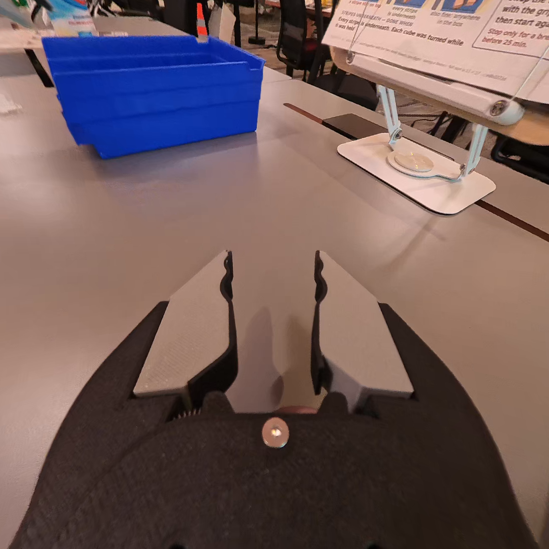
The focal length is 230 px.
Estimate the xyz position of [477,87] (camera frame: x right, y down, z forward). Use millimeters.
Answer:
(196, -181, 223)

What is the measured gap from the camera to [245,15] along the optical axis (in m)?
4.845

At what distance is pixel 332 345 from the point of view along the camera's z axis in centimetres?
7.4

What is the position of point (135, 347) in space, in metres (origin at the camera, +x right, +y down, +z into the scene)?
(-0.044, 0.023, 0.073)

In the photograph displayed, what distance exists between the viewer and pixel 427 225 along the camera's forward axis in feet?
0.982

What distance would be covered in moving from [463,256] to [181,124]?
0.433 m

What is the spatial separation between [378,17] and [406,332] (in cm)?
38.7

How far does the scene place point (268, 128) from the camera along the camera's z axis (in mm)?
456

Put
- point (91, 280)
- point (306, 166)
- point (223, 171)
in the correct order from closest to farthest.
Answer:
point (91, 280) < point (223, 171) < point (306, 166)

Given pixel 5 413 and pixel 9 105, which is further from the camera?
pixel 9 105

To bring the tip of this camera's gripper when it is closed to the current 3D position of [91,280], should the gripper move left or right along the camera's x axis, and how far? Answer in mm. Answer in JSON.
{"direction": "left", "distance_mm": 169}

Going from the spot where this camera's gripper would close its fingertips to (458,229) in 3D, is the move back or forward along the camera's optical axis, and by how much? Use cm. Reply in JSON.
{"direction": "forward", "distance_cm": 14.6}

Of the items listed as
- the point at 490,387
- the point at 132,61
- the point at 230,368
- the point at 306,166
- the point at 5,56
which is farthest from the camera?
the point at 5,56

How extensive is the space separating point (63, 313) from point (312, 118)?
553 millimetres

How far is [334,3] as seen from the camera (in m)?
1.596

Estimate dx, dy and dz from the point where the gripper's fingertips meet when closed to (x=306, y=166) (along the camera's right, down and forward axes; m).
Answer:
(0.052, -0.161, 0.221)

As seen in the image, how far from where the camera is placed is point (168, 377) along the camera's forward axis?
0.064 meters

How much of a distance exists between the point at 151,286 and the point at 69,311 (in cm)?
6.5

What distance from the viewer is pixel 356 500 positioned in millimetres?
41

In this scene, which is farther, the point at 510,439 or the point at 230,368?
the point at 510,439

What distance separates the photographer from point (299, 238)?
10.56 inches

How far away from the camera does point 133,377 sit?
6.4cm

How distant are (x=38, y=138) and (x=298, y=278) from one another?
478 millimetres

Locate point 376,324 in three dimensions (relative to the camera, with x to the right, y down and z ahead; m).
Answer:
(0.036, 0.018, 0.082)

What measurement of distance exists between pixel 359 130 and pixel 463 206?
0.891ft

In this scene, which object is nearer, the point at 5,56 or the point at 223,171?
the point at 223,171

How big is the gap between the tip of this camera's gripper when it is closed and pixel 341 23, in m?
0.359
